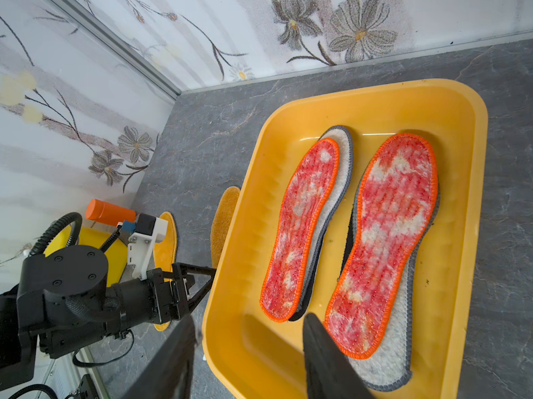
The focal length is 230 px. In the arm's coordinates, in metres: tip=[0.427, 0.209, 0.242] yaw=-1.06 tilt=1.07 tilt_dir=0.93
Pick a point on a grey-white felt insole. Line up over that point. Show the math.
Grey-white felt insole: pixel (383, 369)
Spot straight below the gripper: (360, 328)
Offset right in the image ≈ 0.012 m
Offset up in the image ≈ -0.033 m
Image right, in the arm's axes = (cos(yaw), sin(yaw)) = (cos(-1.06), sin(-1.06)) = (0.489, -0.872)
Image up, in the arm's axes = (-sin(yaw), cos(yaw)) = (0.872, 0.489)
Move = offset right × image right + offset up × image up = 0.012 × (0.489, -0.872) + (-0.033) × (0.872, 0.489) = (-0.023, -0.027) m
Goal = tip + move = (0.427, 0.209) + (-0.023, -0.027) = (0.404, 0.182) m
Length of the move = √((-0.023)² + (-0.027)²) = 0.035 m
Lined up already (within 0.02 m)? 0.035 ≥ 0.02, so no
